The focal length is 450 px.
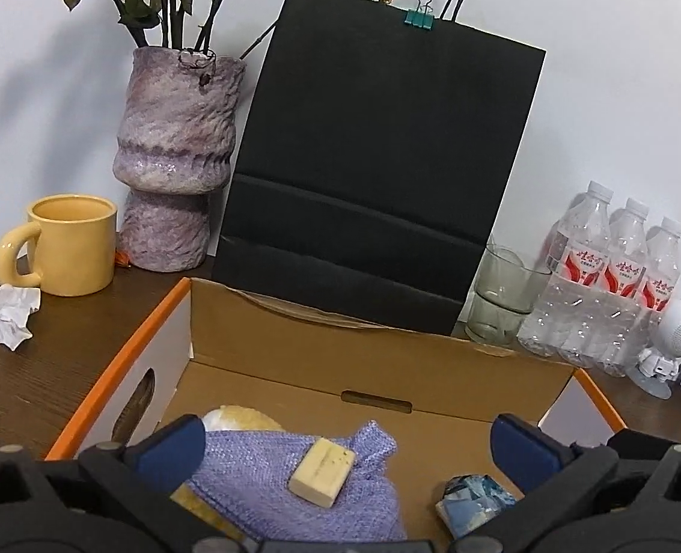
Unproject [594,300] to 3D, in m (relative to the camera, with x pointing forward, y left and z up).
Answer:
(0.493, -0.313, -0.026)

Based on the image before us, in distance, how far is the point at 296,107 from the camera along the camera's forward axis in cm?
39.8

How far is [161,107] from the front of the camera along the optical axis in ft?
1.28

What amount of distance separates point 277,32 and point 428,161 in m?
0.19

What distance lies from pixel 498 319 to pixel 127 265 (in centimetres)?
42.8

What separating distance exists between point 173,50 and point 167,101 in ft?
0.17

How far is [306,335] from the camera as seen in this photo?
330 millimetres

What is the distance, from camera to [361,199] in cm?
42.0

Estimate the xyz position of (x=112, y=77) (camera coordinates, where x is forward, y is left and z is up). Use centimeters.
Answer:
(50.6, 30.6, 27.3)

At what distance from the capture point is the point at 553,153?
0.49 m

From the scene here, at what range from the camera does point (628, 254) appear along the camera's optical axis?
1.553 ft

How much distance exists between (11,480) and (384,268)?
0.39 meters

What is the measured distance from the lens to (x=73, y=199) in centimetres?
41.7

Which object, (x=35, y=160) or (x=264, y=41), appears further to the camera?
(x=35, y=160)

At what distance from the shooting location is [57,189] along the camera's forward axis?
565 mm

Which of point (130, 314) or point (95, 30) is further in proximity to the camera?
point (95, 30)

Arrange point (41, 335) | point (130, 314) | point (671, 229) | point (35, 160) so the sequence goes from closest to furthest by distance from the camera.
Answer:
point (41, 335)
point (130, 314)
point (671, 229)
point (35, 160)

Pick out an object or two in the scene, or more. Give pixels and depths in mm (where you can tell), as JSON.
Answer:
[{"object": "yellow mug", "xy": [72, 245], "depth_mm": 359}, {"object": "mottled purple vase", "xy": [177, 146], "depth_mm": 408}, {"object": "lilac knitted cloth", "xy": [255, 476]}, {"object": "tall black paper bag", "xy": [381, 176], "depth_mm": 412}, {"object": "small cream rectangular block", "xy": [321, 472]}, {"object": "crumpled blue patterned packet", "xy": [472, 504], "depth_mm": 236}]
